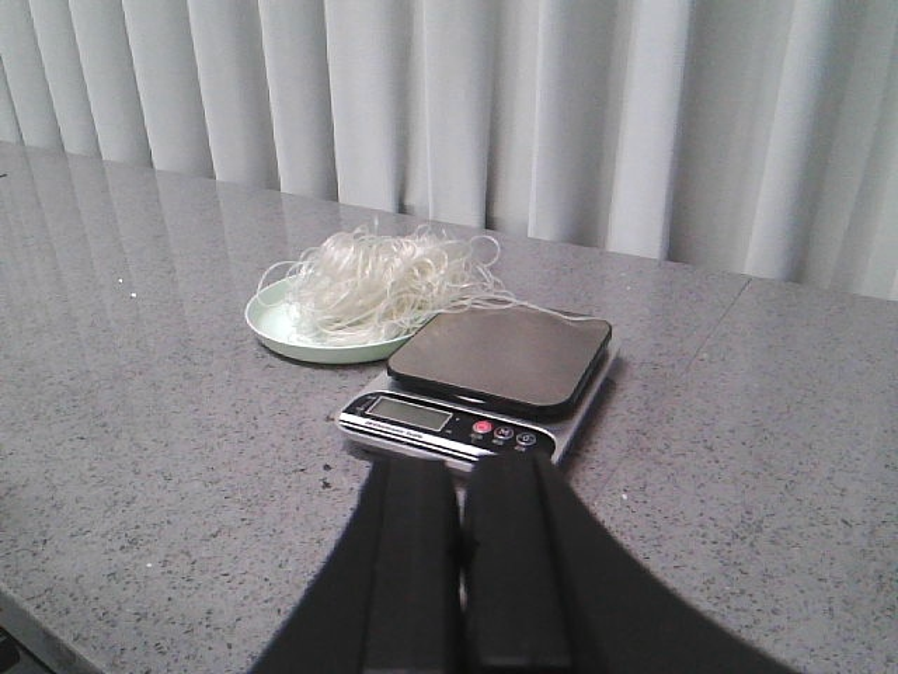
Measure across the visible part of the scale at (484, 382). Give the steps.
Actual span: about 17.4 cm
Edges: (354, 397), (602, 383)
Apparent span = sqrt((602 - 354)^2 + (397 - 383)^2) = 248 px
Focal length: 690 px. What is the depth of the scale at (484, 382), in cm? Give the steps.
Distance = focal length * actual span / apparent span = 690 * 17.4 / 248 = 48.4 cm
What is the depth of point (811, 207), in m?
0.691
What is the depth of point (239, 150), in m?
1.115
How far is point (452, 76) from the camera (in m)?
0.827
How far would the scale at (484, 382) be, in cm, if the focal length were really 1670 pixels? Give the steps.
Distance = focal length * actual span / apparent span = 1670 * 17.4 / 248 = 117.2 cm
